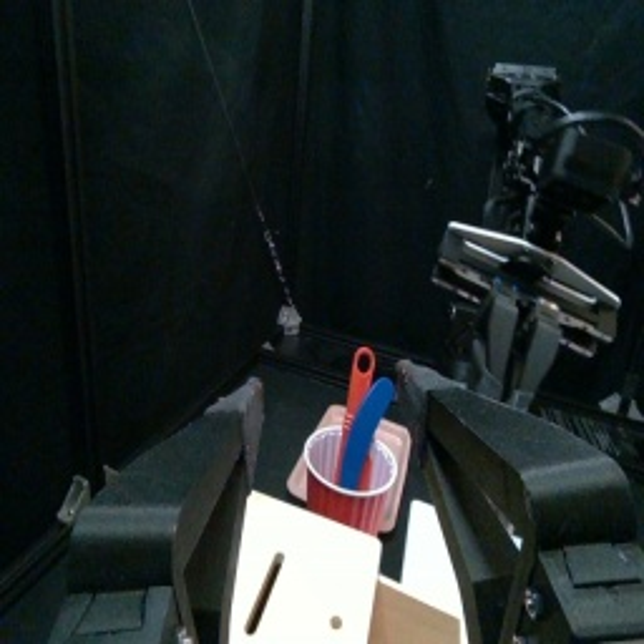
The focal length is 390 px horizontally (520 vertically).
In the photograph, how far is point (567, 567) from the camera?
0.227ft

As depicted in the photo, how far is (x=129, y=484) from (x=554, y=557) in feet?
0.272

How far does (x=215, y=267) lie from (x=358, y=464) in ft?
1.199

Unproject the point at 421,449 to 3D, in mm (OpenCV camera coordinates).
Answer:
(32, 31, 128)

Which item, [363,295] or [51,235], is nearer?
[51,235]

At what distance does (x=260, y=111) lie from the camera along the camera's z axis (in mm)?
682

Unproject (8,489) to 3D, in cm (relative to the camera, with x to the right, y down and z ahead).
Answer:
(-29.1, 11.6, 36.1)

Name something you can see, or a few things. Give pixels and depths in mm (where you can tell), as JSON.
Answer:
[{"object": "blue knife", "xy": [371, 406]}, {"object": "red cup", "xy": [345, 509], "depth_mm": 351}]

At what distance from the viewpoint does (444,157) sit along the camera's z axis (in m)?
0.777

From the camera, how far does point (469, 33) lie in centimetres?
72.2

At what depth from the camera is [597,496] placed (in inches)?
2.84

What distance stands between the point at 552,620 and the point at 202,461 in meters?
0.072

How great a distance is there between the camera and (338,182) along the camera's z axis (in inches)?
33.34

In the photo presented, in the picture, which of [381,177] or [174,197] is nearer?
[174,197]

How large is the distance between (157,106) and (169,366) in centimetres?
25.6

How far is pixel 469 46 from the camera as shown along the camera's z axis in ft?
2.384

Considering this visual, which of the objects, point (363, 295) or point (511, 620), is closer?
point (511, 620)

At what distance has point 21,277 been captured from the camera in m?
0.345
